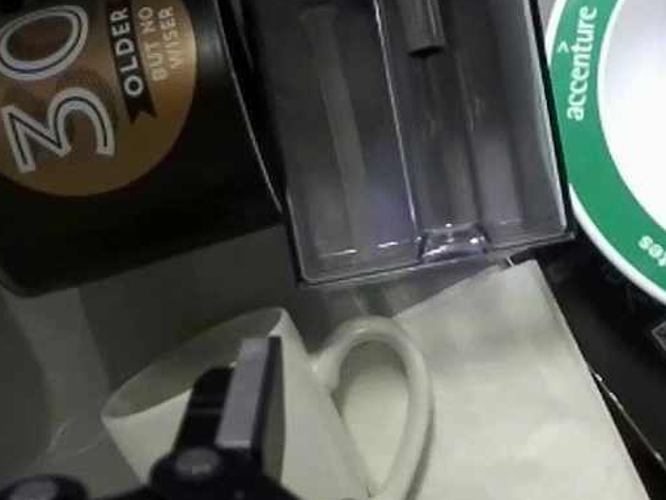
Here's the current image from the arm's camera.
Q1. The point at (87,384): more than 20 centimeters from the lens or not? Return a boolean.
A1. True

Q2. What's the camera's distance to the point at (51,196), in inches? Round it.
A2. From where the picture was taken, the point at (51,196) is about 10 inches away.

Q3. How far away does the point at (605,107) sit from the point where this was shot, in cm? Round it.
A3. Looking through the camera, the point at (605,107) is about 29 centimeters away.

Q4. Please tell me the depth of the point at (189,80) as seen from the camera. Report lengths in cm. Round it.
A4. Seen from the camera, the point at (189,80) lies at a depth of 25 centimeters.

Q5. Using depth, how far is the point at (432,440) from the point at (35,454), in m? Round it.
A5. Measured point to point, the point at (432,440) and the point at (35,454) are 0.15 meters apart.

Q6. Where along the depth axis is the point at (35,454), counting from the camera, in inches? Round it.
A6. The depth of the point at (35,454) is 14 inches.

